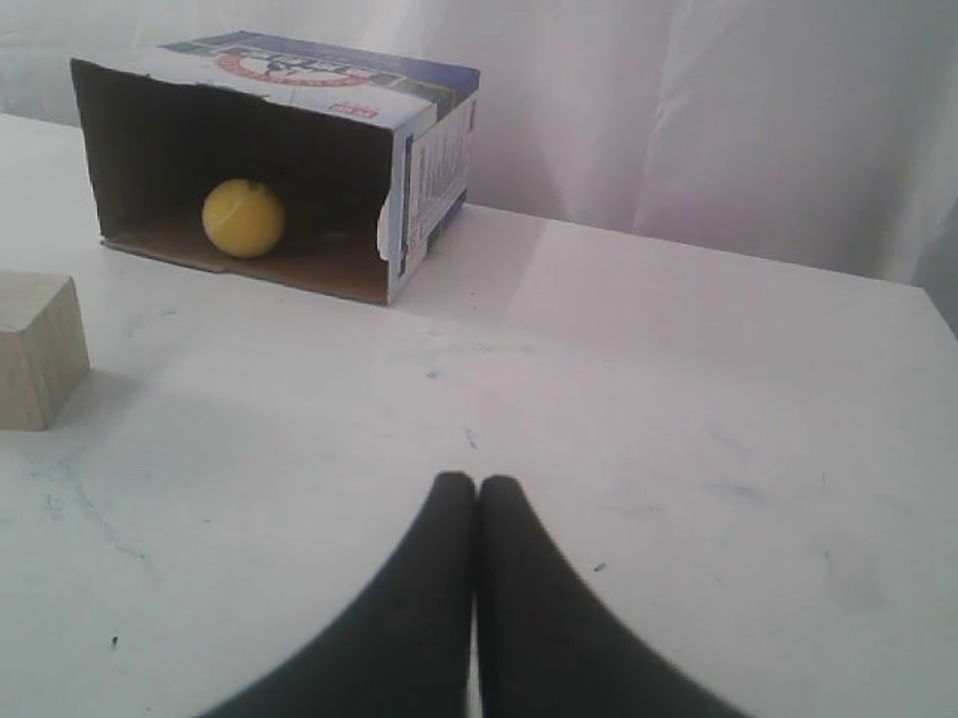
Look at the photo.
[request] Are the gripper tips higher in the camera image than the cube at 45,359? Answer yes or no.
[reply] no
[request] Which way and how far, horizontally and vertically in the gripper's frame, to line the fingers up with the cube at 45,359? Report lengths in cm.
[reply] left by 22.1 cm and down by 7.8 cm
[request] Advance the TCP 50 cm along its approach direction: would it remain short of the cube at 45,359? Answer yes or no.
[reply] no
